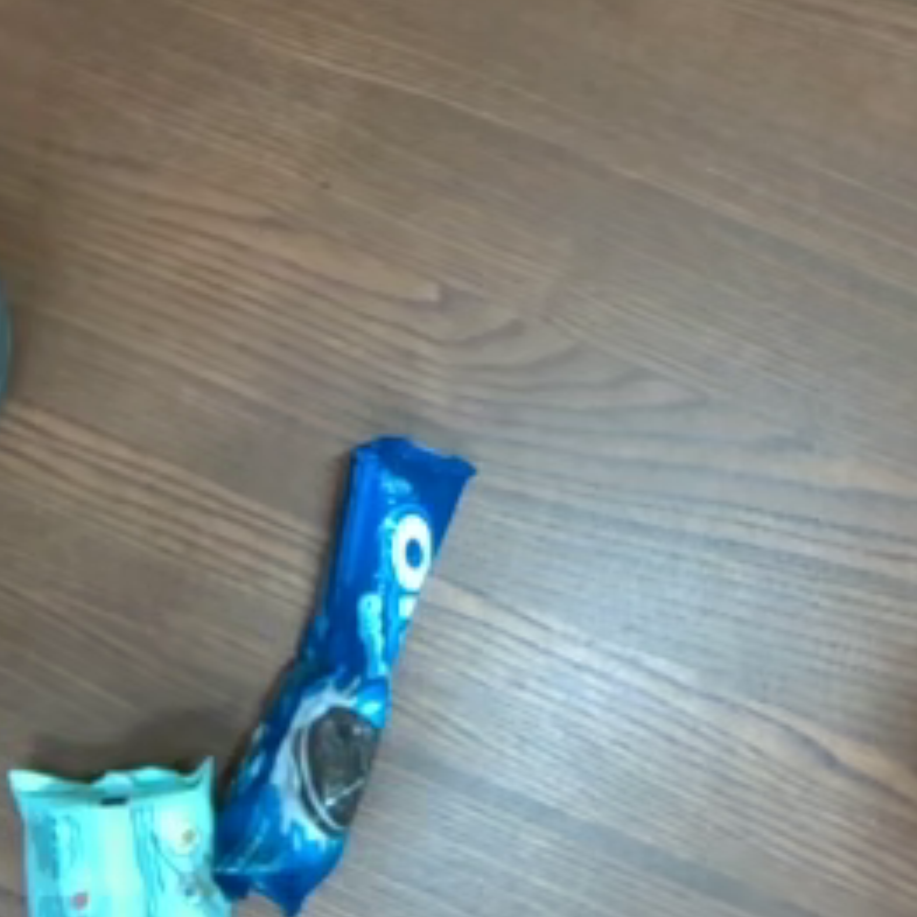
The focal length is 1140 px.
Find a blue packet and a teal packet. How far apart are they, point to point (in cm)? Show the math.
Blue packet: at (299, 782), depth ~ 42.9 cm
Teal packet: at (127, 904), depth ~ 40.9 cm
Offset in the image plane ~ 7.0 cm
Depth offset = 42.9 - 40.9 = 2.0 cm
Straight-line distance = sqrt(offset in the image plane**2 + depth offset**2) = sqrt(7.0**2 + 2.0**2) = 7.3 cm
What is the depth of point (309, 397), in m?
0.500
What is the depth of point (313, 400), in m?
0.500
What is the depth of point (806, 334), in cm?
54.1
